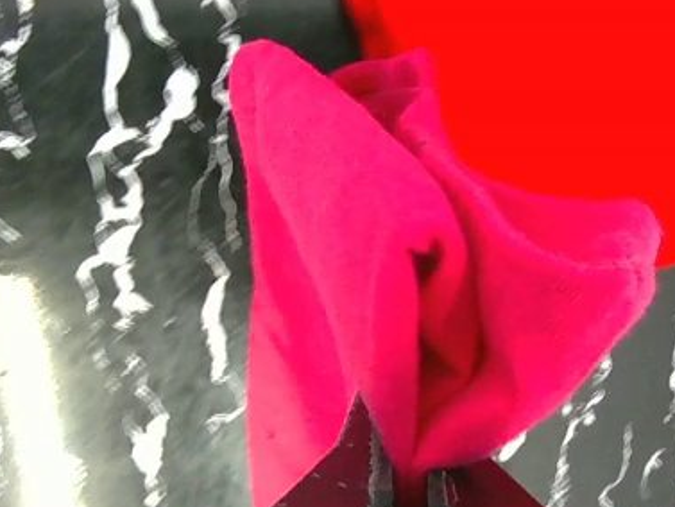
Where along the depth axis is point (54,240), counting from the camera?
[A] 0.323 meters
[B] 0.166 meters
A
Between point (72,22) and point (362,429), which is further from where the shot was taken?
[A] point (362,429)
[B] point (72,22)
B
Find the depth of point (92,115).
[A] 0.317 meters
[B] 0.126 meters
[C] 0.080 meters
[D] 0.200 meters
A
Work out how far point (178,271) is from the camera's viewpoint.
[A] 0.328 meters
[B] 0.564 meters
A
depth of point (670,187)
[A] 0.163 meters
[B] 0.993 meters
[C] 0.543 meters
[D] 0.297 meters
D
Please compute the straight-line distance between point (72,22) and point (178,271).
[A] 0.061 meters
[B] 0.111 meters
B
